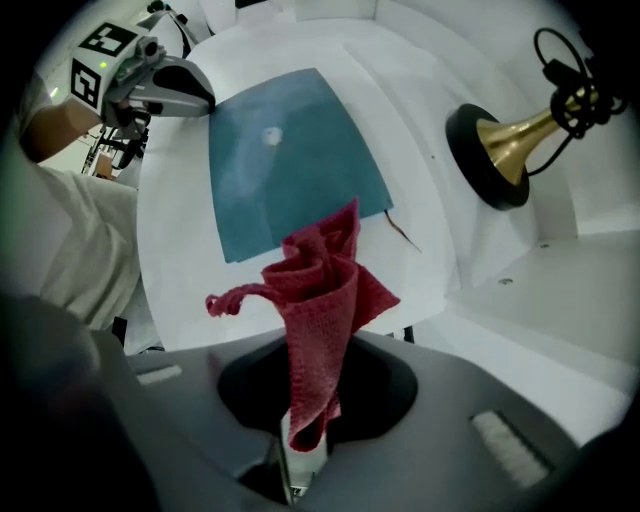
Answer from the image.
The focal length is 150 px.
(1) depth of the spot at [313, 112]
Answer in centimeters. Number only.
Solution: 12.3
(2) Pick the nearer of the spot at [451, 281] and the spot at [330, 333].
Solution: spot at [330, 333]
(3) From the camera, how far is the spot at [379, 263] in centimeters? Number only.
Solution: 12.4
